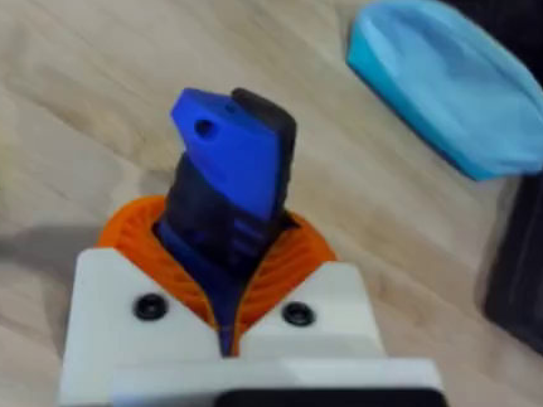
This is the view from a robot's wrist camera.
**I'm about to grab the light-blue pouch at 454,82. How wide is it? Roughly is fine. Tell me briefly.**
Roughly 102 mm.

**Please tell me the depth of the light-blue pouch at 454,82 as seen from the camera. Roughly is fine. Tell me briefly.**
Around 405 mm.

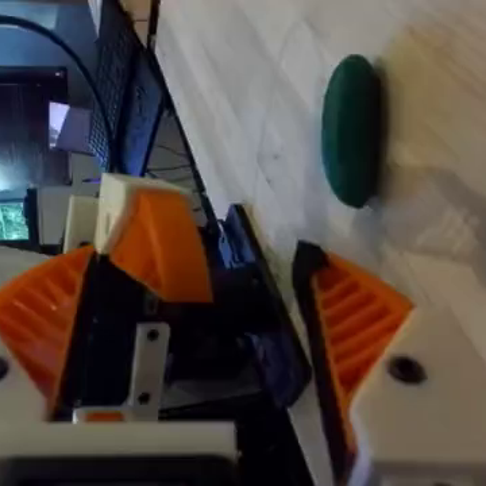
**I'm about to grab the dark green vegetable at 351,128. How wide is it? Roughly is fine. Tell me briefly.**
Roughly 38 mm.

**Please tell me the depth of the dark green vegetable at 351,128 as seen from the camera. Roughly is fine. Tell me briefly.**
Around 288 mm.

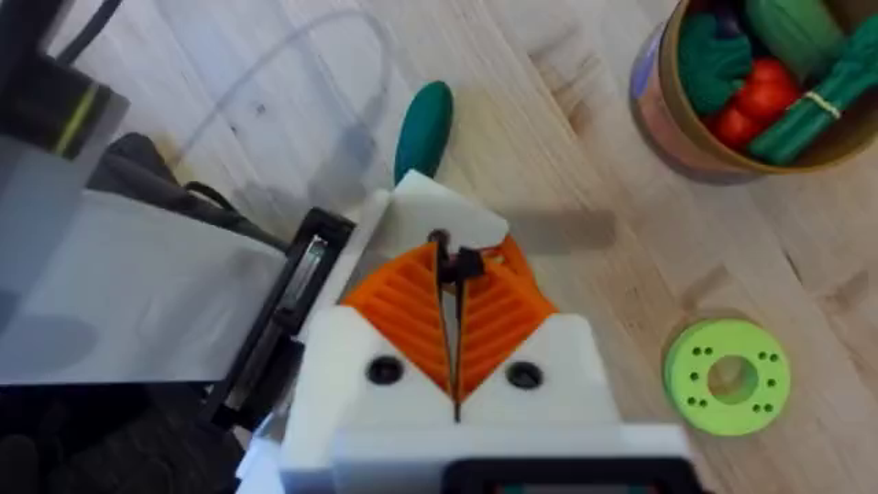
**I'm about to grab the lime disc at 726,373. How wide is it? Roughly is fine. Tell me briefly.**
Roughly 91 mm.

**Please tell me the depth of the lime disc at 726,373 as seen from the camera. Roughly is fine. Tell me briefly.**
Around 392 mm.

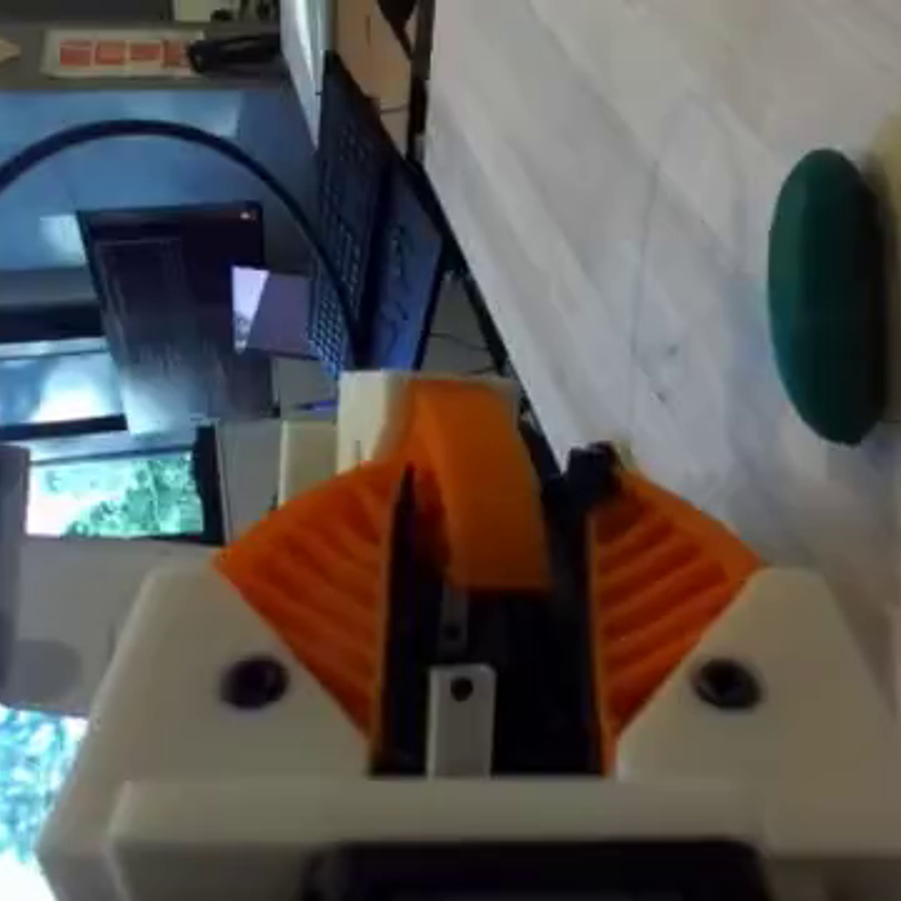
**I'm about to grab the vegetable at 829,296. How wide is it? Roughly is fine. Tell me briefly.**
Roughly 38 mm.

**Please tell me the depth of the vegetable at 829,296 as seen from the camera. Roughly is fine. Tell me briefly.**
Around 275 mm.

